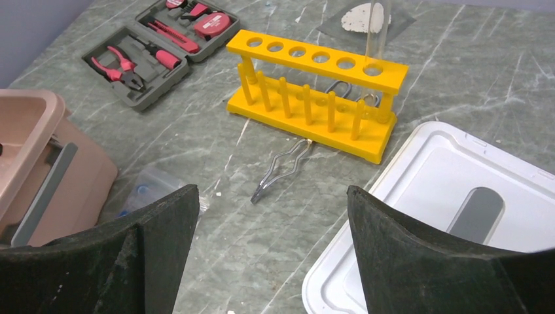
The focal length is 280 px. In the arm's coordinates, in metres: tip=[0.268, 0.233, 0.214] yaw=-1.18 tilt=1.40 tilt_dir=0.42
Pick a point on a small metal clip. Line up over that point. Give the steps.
Small metal clip: at (264, 184)
Where the gripper would land: (307, 261)
Gap right in the image ≈ -0.051 m
Gap up in the image ≈ 0.092 m
Image right, in the arm's axes = (cos(yaw), sin(yaw)) = (cos(-1.18), sin(-1.18)) = (0.381, -0.925)
Image up, in the arm's axes = (-sin(yaw), cos(yaw)) = (0.925, 0.381)
Move = gap right * image right + gap up * image up = -0.051 * (0.381, -0.925) + 0.092 * (0.925, 0.381) = (0.066, 0.082) m
New position = tip + move = (0.268, 0.233) + (0.066, 0.082) = (0.334, 0.315) m
Distance to move = sqrt(0.066^2 + 0.082^2) = 0.105 m
Already lined up (within 0.02 m)? 0.105 >= 0.02, so no
